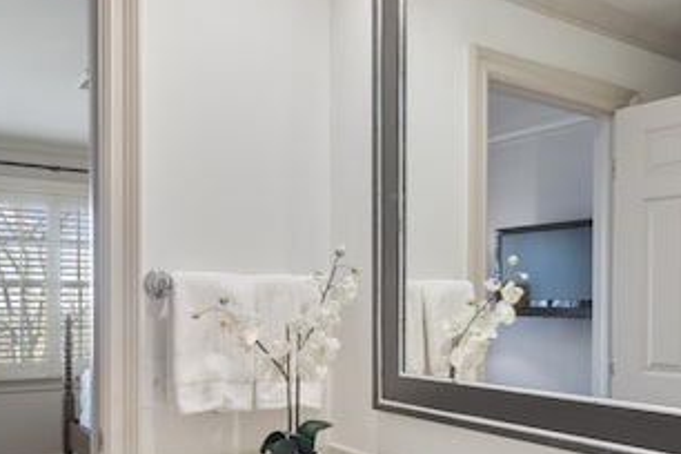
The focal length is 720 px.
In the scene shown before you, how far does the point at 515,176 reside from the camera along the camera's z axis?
60.9 inches

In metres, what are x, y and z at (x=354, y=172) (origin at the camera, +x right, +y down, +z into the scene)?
(0.04, -0.14, 1.97)

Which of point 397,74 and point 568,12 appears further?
point 397,74

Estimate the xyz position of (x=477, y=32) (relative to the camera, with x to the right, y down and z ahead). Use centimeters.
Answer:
(31, -43, 167)

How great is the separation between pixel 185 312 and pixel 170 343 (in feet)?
0.28

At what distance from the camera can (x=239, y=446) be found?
186 cm

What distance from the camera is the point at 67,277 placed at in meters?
5.46

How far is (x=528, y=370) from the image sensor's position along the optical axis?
1.41 m

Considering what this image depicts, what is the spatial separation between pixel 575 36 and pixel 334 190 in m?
0.82

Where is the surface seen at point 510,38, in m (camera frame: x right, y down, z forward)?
(0.37, -0.40, 1.59)

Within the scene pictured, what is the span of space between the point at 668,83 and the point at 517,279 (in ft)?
1.54

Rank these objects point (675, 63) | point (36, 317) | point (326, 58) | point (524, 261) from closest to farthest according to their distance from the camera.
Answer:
point (675, 63) < point (524, 261) < point (326, 58) < point (36, 317)

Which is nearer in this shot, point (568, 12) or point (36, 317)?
point (568, 12)

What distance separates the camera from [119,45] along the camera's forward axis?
5.92 ft

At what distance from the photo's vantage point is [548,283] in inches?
55.9

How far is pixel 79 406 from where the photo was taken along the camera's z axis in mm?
4847

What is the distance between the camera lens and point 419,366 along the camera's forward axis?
1.68 meters

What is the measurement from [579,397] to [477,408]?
264 mm

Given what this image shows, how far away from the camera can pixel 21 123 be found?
4895 mm

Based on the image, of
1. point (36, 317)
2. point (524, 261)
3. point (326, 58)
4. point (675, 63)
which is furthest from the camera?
point (36, 317)

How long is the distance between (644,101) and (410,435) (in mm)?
906

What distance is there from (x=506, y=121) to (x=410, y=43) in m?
0.37

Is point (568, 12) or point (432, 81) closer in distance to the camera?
point (568, 12)
